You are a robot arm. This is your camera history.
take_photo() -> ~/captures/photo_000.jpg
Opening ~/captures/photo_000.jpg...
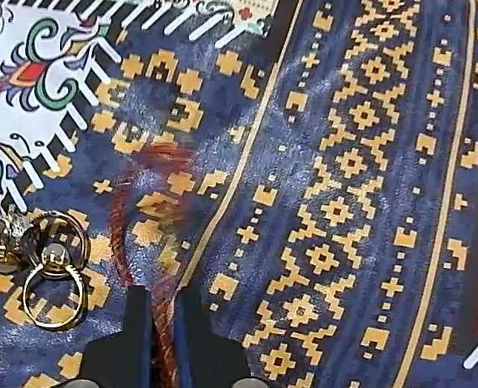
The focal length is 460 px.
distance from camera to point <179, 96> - 16.2 cm
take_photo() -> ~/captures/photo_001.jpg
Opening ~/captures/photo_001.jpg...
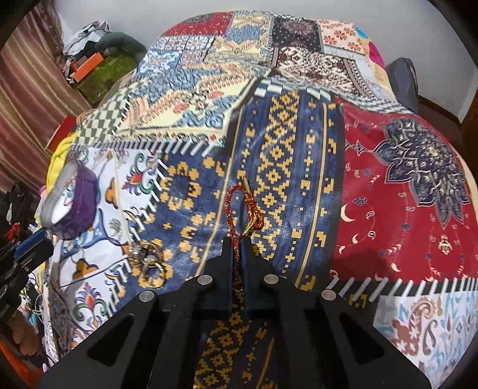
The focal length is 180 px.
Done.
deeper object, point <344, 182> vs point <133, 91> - point <133, 91>
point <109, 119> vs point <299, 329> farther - point <109, 119>
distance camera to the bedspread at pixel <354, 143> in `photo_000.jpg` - 15.5 cm
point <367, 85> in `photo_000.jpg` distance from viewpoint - 15.8 cm
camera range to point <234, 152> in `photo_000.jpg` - 15.8 cm
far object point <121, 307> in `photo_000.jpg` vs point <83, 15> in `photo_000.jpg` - point <83, 15> in `photo_000.jpg`
